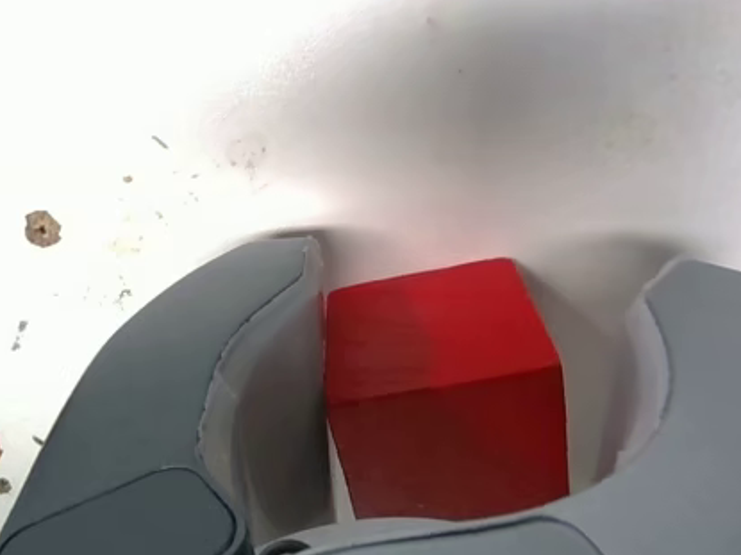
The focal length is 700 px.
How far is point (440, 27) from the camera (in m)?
0.12
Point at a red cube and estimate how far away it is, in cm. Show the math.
Position in the image: (445, 370)
Edge pixels: (329, 418), (560, 374)
Span in pixels = √((560 − 329)² + (418 − 374)²) = 235 px
Physical span ≈ 3.9 cm
Distance from the camera = focal length × physical span ÷ span in pixels = 700 × 3.9 ÷ 235 = 11.6 cm
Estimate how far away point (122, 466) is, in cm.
7.7
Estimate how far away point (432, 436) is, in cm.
11.9
